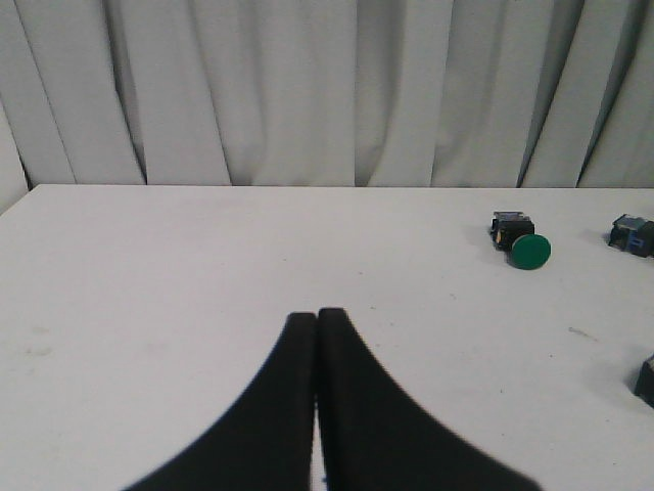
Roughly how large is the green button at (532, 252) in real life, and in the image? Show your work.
Physical size ~ 3.8 cm
Edge pixels: (511, 252), (550, 252)
Size in pixels = 550 - 511 = 39 px
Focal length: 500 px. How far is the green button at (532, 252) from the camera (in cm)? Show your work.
Depth = focal length * physical size / size in pixels = 500 * 3.8 / 39 = 48.7 cm
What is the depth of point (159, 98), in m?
0.617
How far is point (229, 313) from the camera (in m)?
0.454
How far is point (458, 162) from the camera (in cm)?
66.9
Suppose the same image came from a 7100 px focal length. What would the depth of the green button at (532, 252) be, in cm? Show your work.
Depth = focal length * physical size / size in pixels = 7100 * 3.8 / 39 = 691.8 cm
